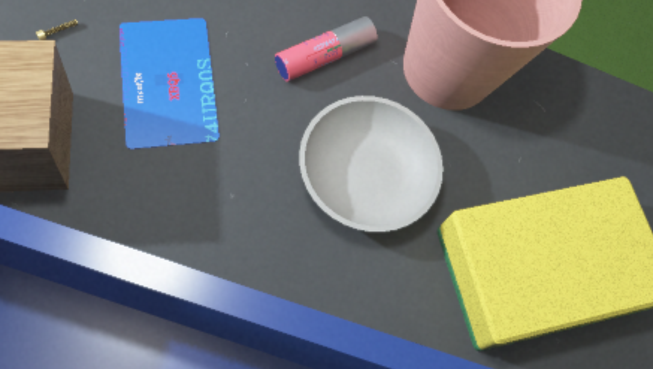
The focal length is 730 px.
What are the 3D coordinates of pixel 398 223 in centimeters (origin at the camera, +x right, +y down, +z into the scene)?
(3.9, 2.1, 40.6)

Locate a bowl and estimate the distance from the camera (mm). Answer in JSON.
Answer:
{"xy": [371, 163], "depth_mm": 435}

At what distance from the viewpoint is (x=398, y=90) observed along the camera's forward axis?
460 millimetres

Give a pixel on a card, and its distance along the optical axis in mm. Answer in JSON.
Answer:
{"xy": [168, 84], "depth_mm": 435}

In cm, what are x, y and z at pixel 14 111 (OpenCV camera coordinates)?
(-15.5, -3.6, 35.2)

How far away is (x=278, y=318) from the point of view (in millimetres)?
324

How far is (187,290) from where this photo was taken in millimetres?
322

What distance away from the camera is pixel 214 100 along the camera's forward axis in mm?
436

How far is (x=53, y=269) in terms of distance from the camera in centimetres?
35.0

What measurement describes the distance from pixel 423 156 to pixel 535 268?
8.9 cm

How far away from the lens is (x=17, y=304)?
0.38 m

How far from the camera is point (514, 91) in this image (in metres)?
0.47

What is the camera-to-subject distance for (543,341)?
0.42 meters
